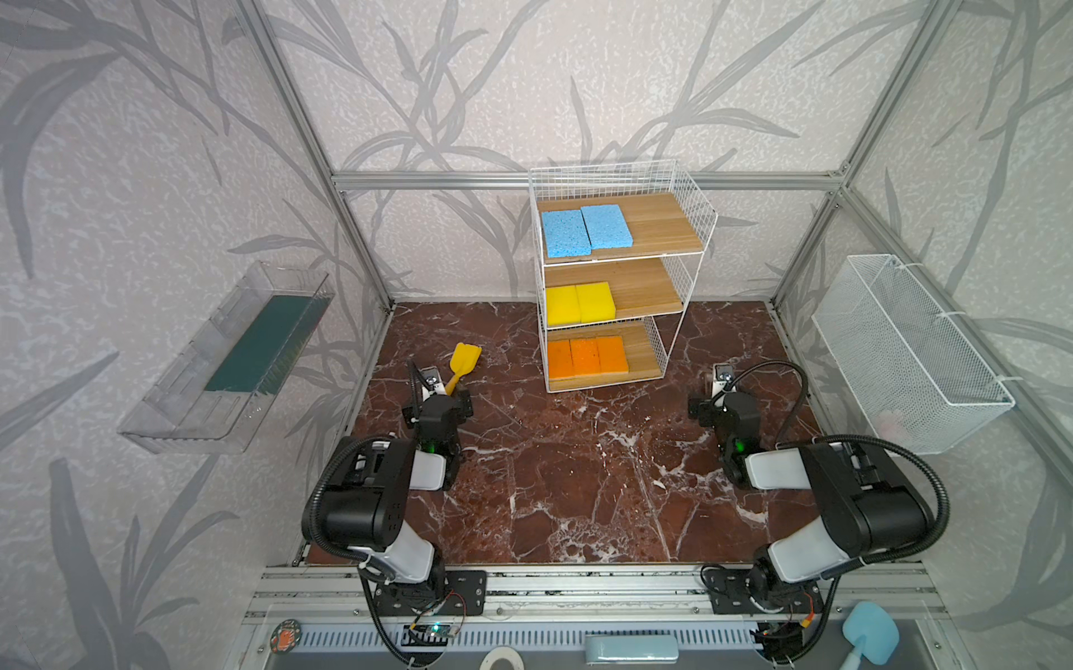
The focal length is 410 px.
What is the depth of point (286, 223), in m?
0.84
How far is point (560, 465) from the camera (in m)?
0.91
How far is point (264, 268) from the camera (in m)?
0.77
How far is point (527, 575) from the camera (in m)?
0.78
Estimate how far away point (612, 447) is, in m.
0.94
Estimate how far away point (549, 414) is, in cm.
99.9
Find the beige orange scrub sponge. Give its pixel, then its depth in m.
(566, 357), 1.068 m
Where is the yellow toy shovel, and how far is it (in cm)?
(465, 359), 109.2 cm
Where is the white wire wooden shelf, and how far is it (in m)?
(620, 247), 0.742 m
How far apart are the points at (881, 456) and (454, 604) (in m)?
0.71
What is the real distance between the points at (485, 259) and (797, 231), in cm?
85.7
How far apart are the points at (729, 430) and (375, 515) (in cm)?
59.3
